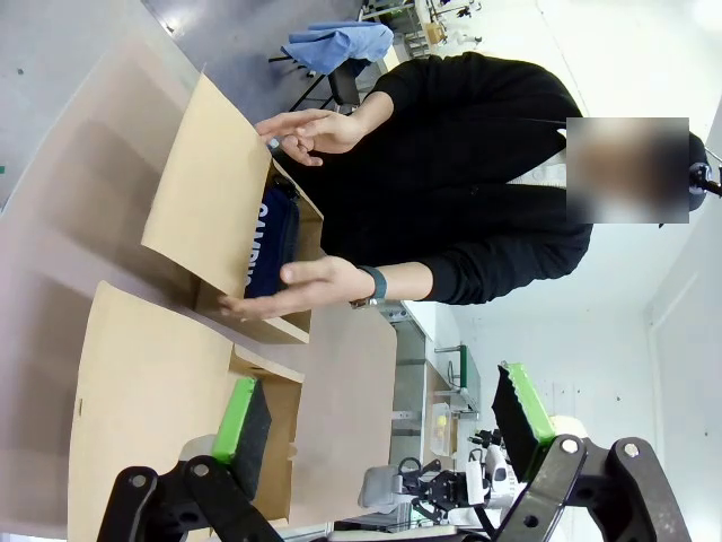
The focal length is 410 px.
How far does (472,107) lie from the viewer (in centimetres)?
70.3

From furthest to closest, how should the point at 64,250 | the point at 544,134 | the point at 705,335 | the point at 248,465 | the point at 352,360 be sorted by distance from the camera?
the point at 705,335 > the point at 352,360 > the point at 544,134 > the point at 64,250 > the point at 248,465

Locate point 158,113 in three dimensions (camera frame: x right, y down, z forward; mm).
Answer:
(-278, -225, 485)

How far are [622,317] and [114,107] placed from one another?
4021 millimetres

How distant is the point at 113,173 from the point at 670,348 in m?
3.84

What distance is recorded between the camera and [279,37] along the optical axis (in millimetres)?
2503

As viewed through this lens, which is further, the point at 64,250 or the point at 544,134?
the point at 544,134

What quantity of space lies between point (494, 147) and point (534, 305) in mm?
3234

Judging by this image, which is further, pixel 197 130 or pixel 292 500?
pixel 292 500

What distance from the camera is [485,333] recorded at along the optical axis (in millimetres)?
3789

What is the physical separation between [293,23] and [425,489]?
313.6 cm

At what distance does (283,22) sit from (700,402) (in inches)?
166.80

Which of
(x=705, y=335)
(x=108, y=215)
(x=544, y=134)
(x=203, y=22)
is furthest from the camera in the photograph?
(x=705, y=335)

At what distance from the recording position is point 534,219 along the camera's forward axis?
27.27 inches

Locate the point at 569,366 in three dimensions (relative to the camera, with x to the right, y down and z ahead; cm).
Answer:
(187.4, 80.2, 329.8)

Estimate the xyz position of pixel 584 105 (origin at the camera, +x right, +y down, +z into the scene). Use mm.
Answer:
(1813, -1385, 2765)

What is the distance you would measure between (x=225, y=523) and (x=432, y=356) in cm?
218.3

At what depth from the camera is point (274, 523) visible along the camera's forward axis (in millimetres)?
510

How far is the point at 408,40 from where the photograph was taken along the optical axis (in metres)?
3.52

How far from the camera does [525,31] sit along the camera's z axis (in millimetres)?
2834

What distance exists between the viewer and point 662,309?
2.96 meters

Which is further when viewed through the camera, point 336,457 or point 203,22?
point 203,22

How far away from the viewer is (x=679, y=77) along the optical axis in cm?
225.3
